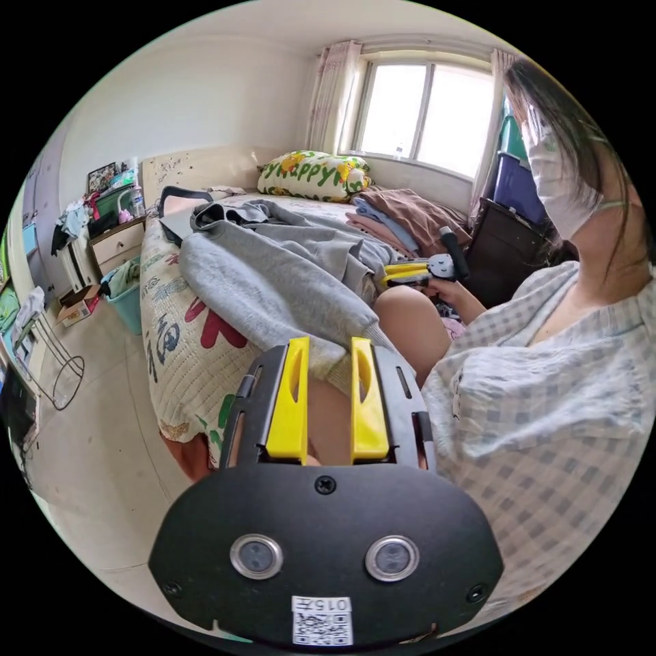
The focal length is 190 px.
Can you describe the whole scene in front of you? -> I see a bedroom with a bed along the wall, covered by a patterned quilt with a large gray garment and a pile of folded fabric on top. A person in a checked top and a face mask sits on the right, holding another gripper with yellow jaws. A window with curtains is at the back, and household items are stacked along the left side of the room.
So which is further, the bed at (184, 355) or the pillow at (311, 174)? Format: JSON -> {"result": "pillow"}
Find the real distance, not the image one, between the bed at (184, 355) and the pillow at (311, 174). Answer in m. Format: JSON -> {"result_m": 1.83}
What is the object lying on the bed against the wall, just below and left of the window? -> It is a patterned pillow with lettering on it.
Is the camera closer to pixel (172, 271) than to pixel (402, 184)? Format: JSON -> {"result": true}
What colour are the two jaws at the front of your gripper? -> Bright yellow
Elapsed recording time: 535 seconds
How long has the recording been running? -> 535 seconds
